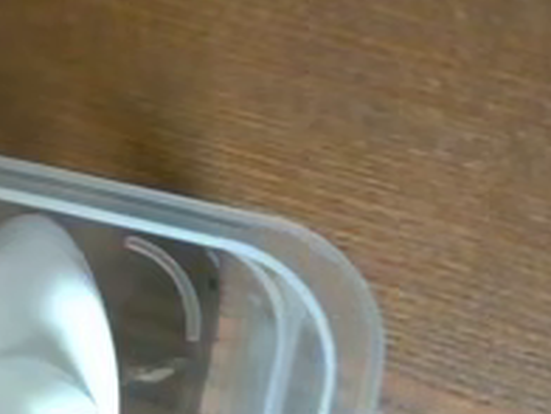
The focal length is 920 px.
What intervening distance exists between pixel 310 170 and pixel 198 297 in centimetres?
4.3

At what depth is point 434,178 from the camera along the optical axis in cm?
24.6

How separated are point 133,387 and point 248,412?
0.030 meters

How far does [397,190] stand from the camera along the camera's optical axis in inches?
9.65

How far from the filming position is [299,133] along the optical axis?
0.241 metres

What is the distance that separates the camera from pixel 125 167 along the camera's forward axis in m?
0.235

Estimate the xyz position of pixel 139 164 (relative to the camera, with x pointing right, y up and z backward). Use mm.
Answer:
(-35, 11, -236)

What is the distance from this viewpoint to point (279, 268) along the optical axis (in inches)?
9.53

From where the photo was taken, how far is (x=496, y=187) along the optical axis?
0.248 meters

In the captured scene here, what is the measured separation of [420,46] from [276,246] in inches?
2.40

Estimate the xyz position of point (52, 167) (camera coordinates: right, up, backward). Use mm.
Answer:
(-58, 10, -233)

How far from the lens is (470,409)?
251 mm

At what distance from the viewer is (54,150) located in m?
0.233

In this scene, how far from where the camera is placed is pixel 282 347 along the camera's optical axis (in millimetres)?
244

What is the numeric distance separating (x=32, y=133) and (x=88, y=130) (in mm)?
15

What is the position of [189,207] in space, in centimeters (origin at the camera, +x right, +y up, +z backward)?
(-2.2, 0.0, -23.8)

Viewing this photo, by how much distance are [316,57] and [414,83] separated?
2.5cm
